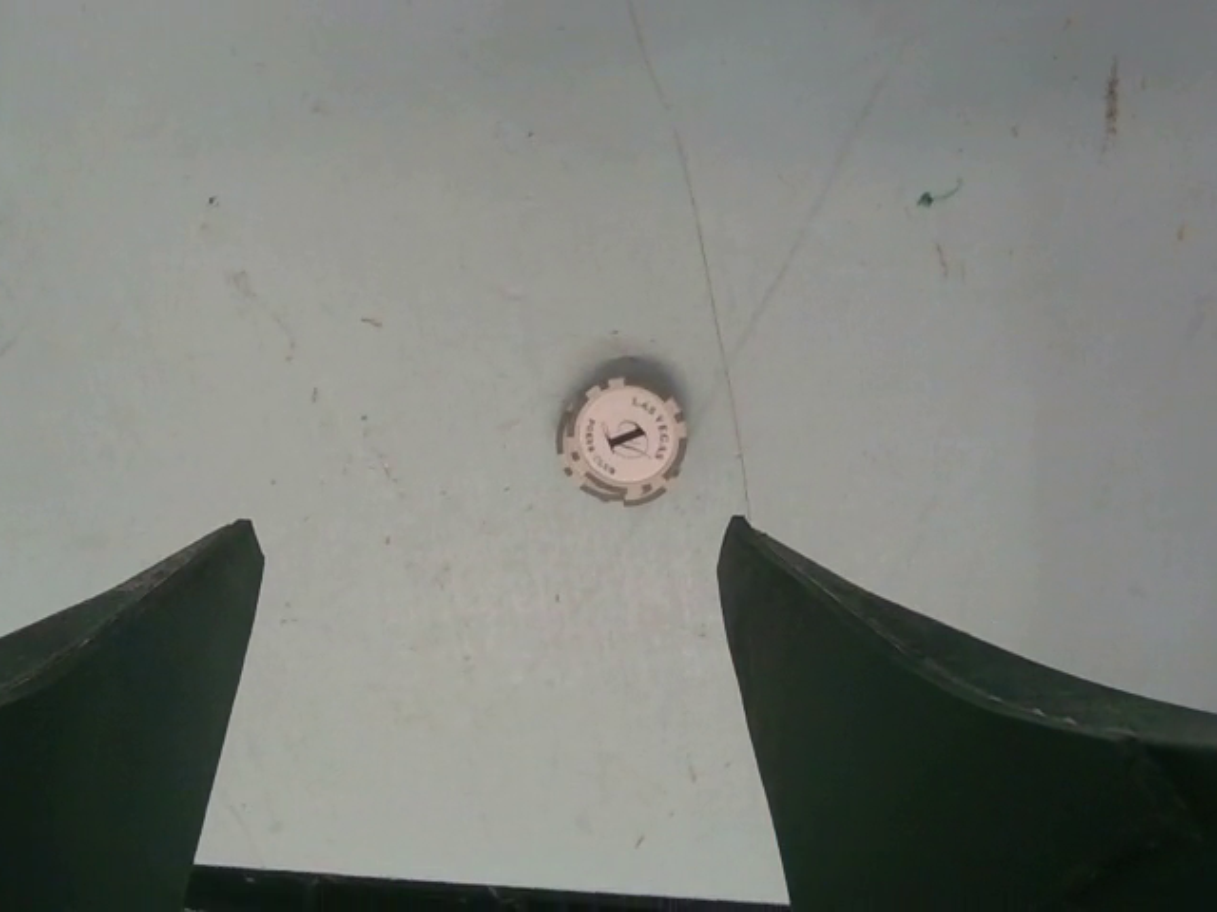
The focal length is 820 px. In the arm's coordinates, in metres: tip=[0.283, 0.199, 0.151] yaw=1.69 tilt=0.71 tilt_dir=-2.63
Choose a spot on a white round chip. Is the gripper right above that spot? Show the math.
White round chip: at (620, 437)
Going straight down, the gripper lands at: (616, 414)
Error right in the picture ≈ 0.002 m
Error up in the picture ≈ -0.007 m
Picture right, in the arm's axes = (cos(yaw), sin(yaw)) = (cos(1.69), sin(1.69)) = (-0.119, 0.993)
Picture up, in the arm's axes = (-sin(yaw), cos(yaw)) = (-0.993, -0.119)
Move = error right × picture right + error up × picture up = 0.002 × (-0.119, 0.993) + (-0.007) × (-0.993, -0.119) = (0.007, 0.003) m
Goal = tip + move = (0.283, 0.199) + (0.007, 0.003) = (0.290, 0.202) m
Distance to move = √(0.007² + 0.003²) = 0.008 m
Lined up (within 0.02 m)? 0.008 < 0.02, so yes
